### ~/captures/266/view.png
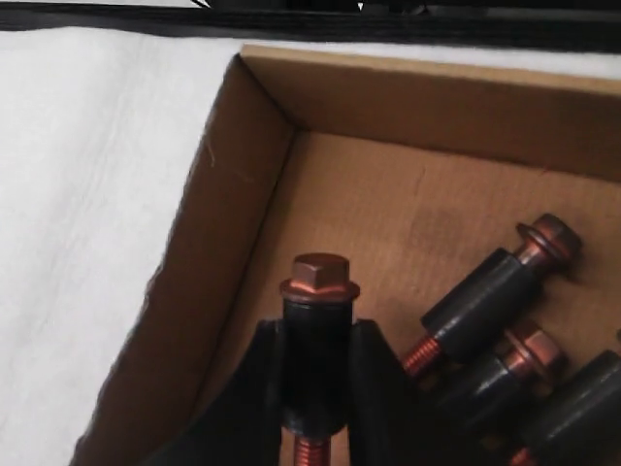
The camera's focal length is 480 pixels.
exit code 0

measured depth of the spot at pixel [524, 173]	165 millimetres.
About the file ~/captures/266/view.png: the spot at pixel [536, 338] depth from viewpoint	133 millimetres.
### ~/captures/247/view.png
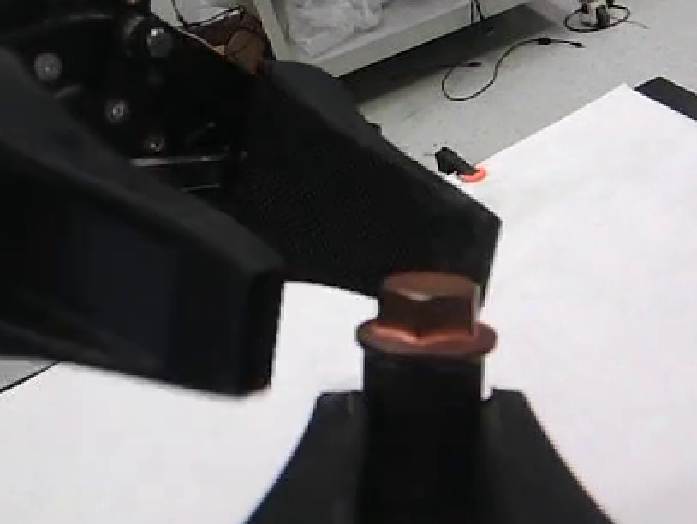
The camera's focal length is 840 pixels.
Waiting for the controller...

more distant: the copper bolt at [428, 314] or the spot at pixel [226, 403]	The spot at pixel [226, 403].
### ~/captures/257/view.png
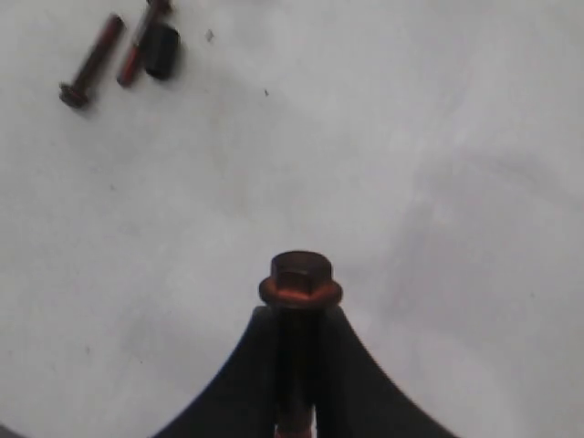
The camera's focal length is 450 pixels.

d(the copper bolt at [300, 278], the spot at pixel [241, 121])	266 millimetres.
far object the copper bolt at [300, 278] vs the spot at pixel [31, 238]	The spot at pixel [31, 238].
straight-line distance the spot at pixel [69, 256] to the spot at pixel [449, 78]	323 millimetres.
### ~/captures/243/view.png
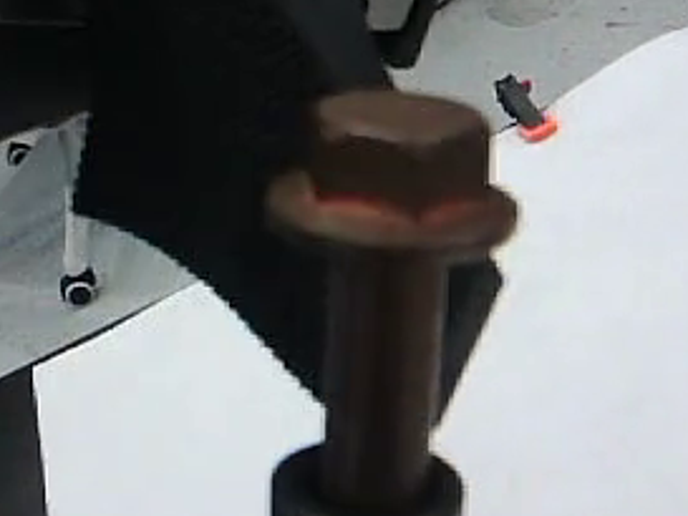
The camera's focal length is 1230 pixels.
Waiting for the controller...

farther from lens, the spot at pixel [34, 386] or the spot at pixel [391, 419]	The spot at pixel [34, 386].
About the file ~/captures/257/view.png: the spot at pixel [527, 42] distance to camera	385 millimetres.
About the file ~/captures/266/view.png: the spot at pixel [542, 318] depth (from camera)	150 millimetres.
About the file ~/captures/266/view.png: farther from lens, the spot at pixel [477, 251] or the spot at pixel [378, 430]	The spot at pixel [477, 251].
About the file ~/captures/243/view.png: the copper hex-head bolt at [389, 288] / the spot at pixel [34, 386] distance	592 millimetres.
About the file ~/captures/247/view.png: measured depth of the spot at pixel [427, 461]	109 millimetres.
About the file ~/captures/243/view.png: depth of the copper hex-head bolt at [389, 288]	90 millimetres.
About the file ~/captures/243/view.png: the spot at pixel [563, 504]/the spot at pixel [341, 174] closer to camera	The spot at pixel [341, 174].
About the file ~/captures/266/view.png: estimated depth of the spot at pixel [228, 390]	86 millimetres.
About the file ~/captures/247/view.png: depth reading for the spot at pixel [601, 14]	2221 millimetres.
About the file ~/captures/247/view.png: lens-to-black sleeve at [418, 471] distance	109 millimetres.
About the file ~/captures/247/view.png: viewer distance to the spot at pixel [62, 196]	115 millimetres.
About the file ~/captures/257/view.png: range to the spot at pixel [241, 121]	349 millimetres.
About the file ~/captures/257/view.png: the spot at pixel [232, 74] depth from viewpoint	357 millimetres.
